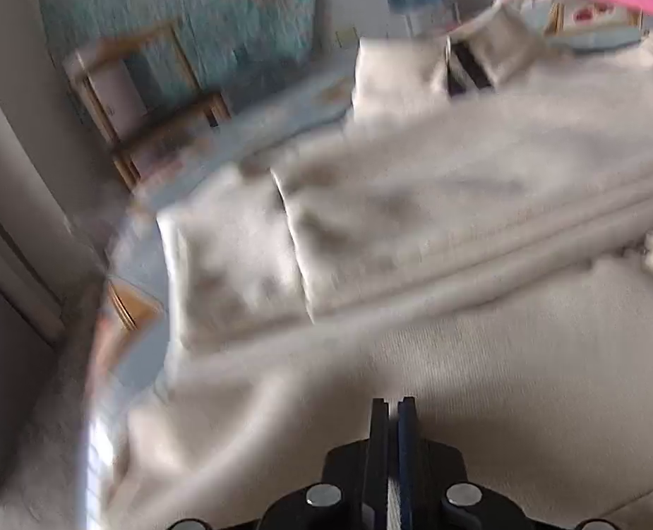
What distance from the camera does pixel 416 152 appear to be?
0.26 m

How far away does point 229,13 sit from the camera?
164.5 centimetres

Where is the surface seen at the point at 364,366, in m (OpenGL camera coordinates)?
(0.013, -0.035, -0.147)

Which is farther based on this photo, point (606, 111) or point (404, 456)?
point (606, 111)

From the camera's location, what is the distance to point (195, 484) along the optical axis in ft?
0.41

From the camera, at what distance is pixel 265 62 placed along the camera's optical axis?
5.770 ft

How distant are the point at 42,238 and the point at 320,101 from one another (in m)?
1.42

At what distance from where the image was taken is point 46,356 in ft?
3.96

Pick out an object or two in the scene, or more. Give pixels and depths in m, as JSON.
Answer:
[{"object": "wooden chair", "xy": [142, 89], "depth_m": 1.700}]

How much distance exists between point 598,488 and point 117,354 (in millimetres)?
268

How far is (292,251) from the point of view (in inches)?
8.22

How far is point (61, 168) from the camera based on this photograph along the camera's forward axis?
1412 millimetres

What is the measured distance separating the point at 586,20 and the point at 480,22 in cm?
22.8

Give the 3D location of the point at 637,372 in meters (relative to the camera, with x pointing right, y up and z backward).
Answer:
(0.098, -0.033, -0.110)

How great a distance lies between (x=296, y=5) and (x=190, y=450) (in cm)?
195.0

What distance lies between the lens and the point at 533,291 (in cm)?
15.4

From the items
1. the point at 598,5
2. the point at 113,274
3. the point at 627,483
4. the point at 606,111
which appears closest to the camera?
the point at 627,483

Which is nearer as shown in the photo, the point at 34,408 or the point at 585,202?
the point at 585,202
